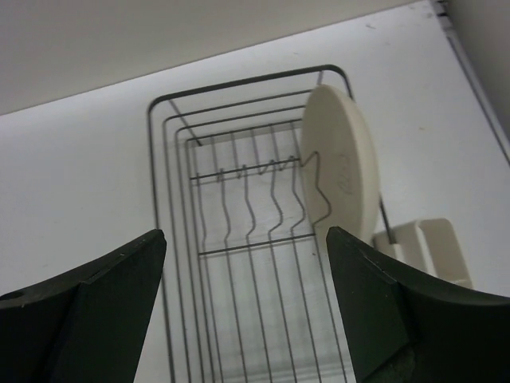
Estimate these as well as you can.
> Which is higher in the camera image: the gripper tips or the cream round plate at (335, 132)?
the cream round plate at (335, 132)
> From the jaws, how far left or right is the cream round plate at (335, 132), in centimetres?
right by 8.2 cm
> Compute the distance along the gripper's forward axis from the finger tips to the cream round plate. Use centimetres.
about 15.7 cm
